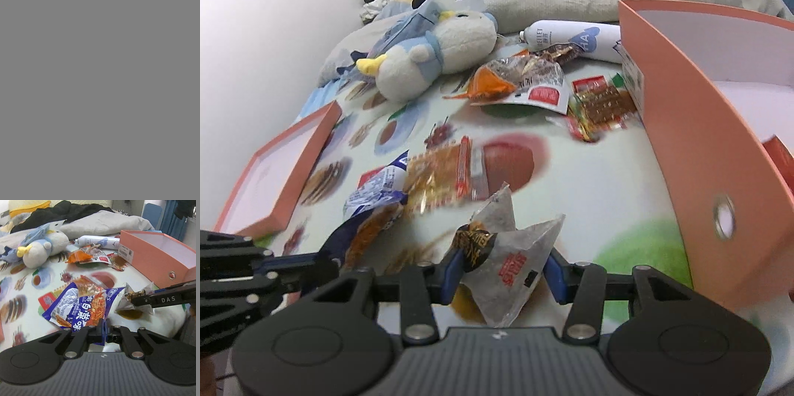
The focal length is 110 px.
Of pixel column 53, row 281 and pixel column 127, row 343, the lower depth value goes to pixel column 127, row 343.
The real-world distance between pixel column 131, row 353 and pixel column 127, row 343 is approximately 0.013 m.
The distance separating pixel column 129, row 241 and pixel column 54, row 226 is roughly 0.324 m.
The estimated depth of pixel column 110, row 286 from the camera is 0.329 m.
